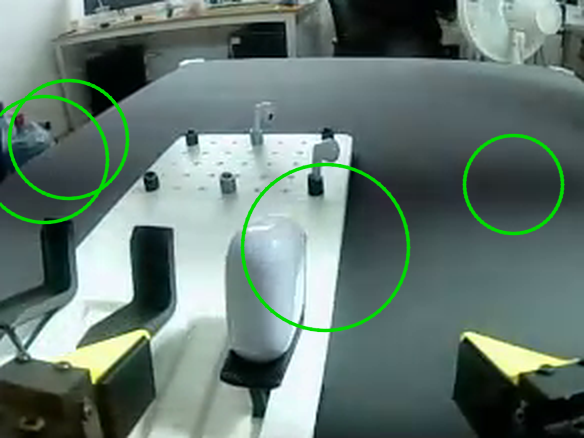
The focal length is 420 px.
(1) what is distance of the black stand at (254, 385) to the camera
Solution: approx. 12.8 centimeters
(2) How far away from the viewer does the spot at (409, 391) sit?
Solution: approx. 15.2 centimeters
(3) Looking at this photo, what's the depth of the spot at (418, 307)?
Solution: approx. 19.0 centimeters
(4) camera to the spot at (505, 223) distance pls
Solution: approx. 23.7 centimeters
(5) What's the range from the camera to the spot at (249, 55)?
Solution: approx. 229.2 centimeters
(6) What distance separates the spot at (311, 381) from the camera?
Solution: approx. 15.6 centimeters
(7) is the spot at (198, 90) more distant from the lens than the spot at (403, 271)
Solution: yes
